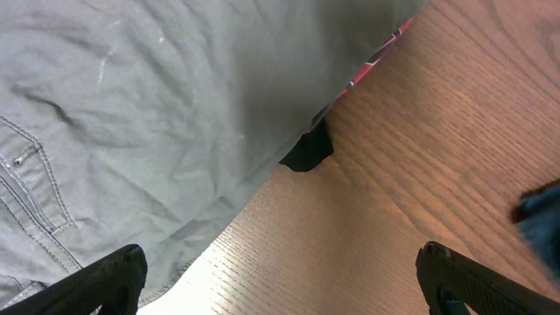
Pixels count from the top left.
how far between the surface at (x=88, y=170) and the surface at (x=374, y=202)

About 24.3 centimeters

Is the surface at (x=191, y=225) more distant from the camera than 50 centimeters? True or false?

False

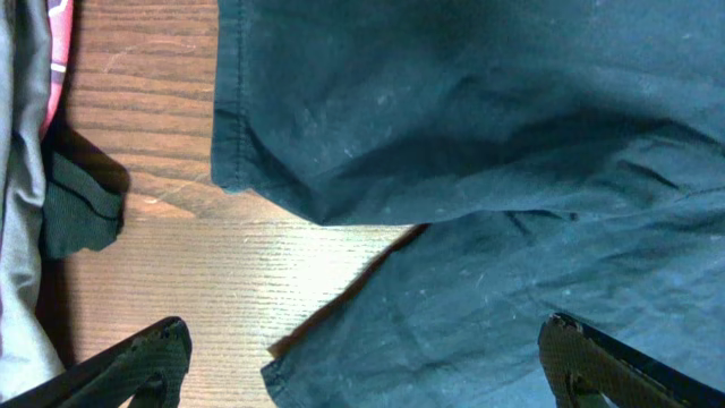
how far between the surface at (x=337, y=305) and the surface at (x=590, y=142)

About 16.4 centimeters

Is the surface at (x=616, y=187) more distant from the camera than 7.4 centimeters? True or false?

True

